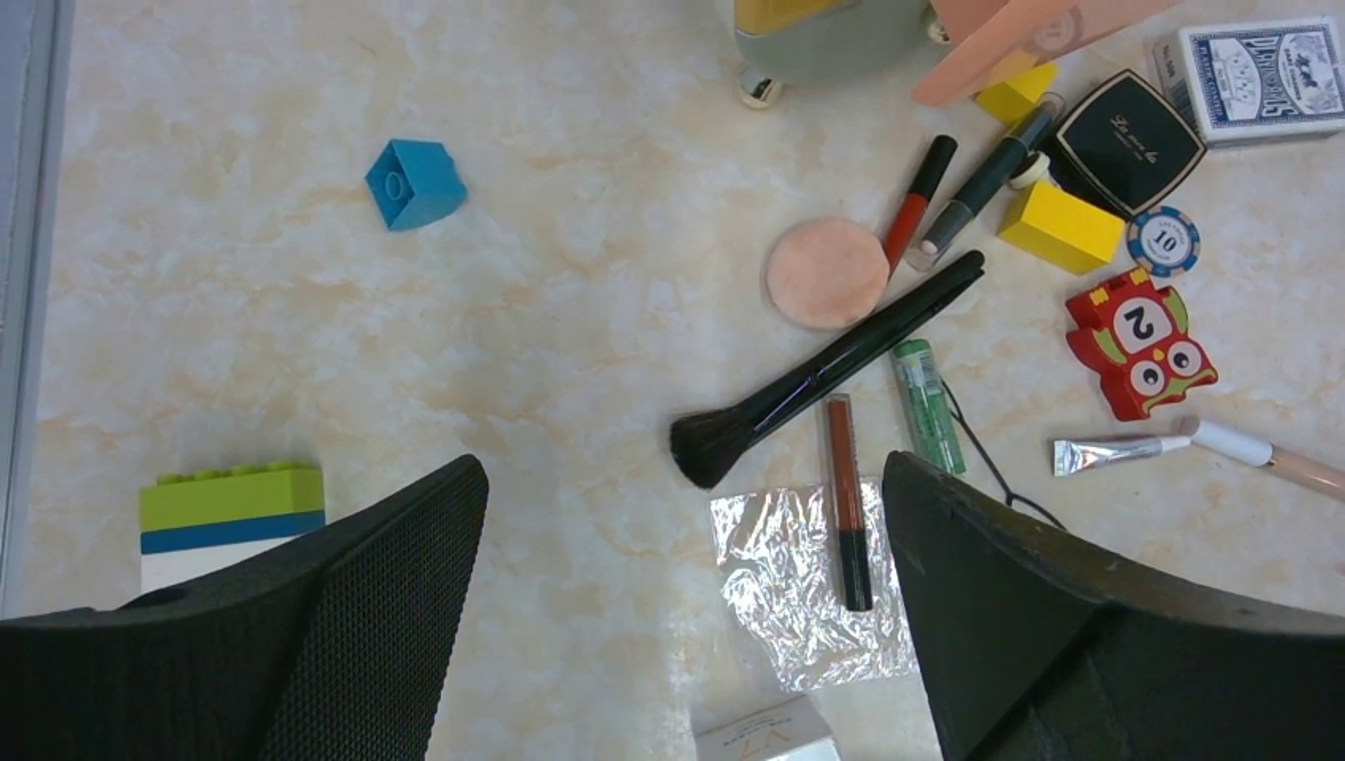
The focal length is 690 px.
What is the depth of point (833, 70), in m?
0.331
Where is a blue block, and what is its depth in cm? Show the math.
Location: (417, 189)
Opposite edges: (374, 199), (453, 162)
Size in the image = √((453 - 374)² + (199 - 162)²) = 87 px
Real size ≈ 4.3 cm
Depth = focal length × real size / size in the image = 690 × 4.3 / 87 = 34.1 cm
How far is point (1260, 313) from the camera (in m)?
0.366
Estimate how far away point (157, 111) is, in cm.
34.8
